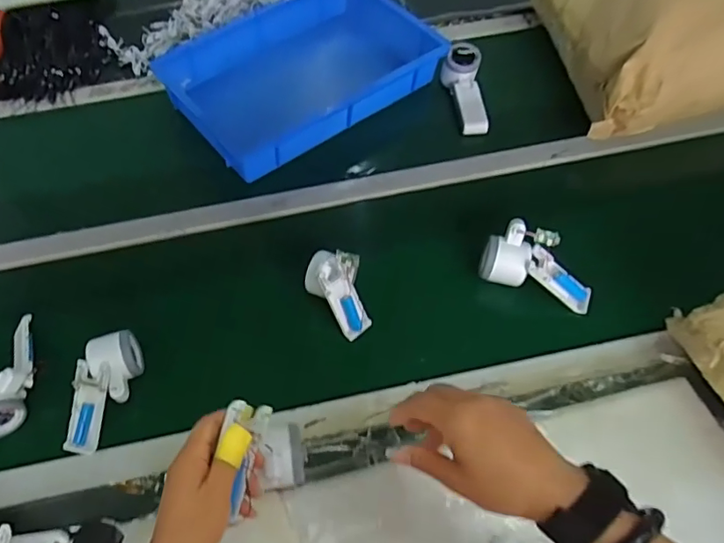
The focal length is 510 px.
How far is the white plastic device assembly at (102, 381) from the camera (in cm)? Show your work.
Endpoints: (131, 331), (63, 449)
Real span ≈ 16.5 cm
Span in pixels = sqrt((131 - 63)^2 + (449 - 331)^2) = 136 px
Depth = focal length * real span / span in pixels = 510 * 16.5 / 136 = 61.9 cm
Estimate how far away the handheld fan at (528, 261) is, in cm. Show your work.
Endpoints: (482, 253), (591, 292)
Real span ≈ 14.9 cm
Span in pixels = sqrt((591 - 482)^2 + (292 - 253)^2) = 116 px
Depth = focal length * real span / span in pixels = 510 * 14.9 / 116 = 65.5 cm
